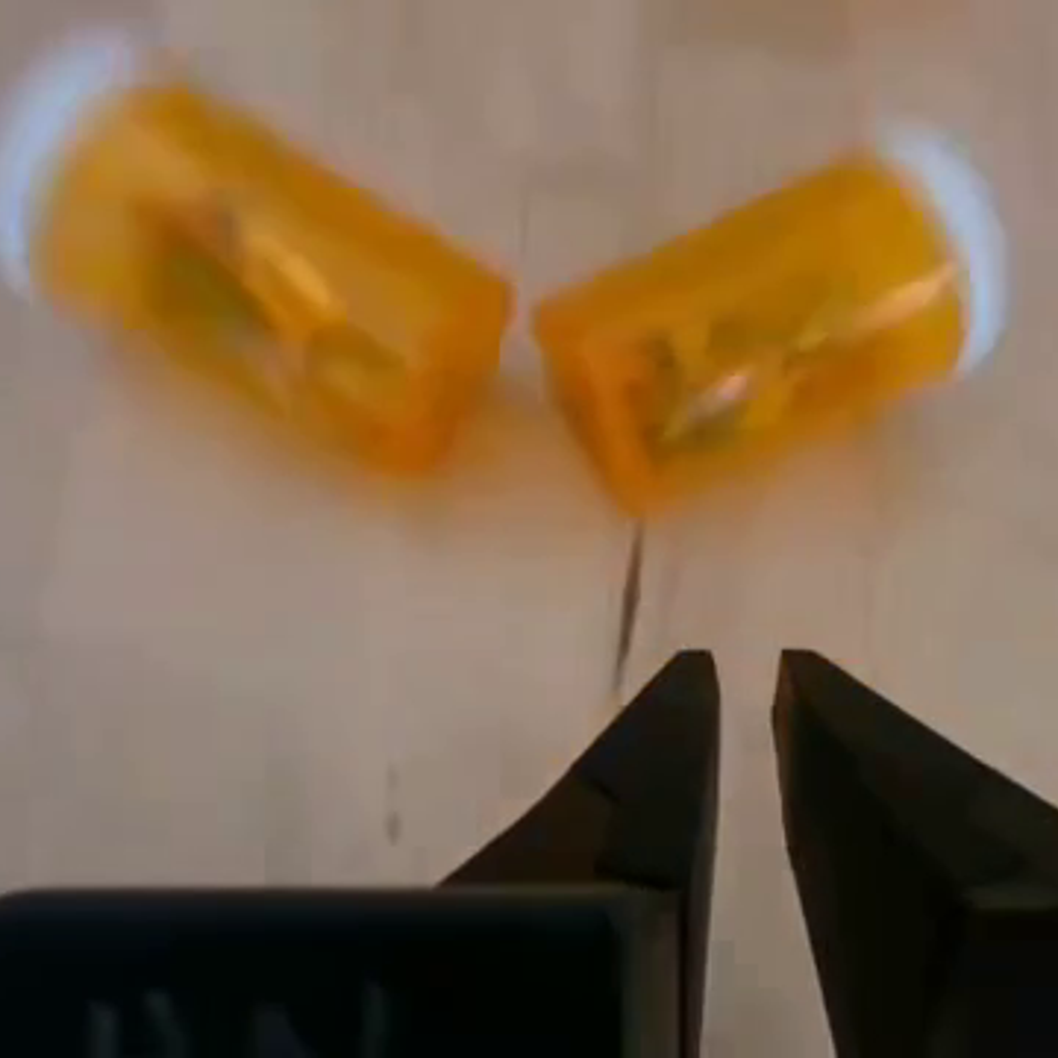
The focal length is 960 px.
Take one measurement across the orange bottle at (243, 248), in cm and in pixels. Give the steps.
Real size ≈ 3.9 cm
Edges: (173, 357), (303, 157)
Apparent size = sqrt((303 - 173)^2 + (357 - 157)^2) = 239 px
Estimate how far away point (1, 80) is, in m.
0.18
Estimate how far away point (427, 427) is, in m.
0.16
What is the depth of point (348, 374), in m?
0.15
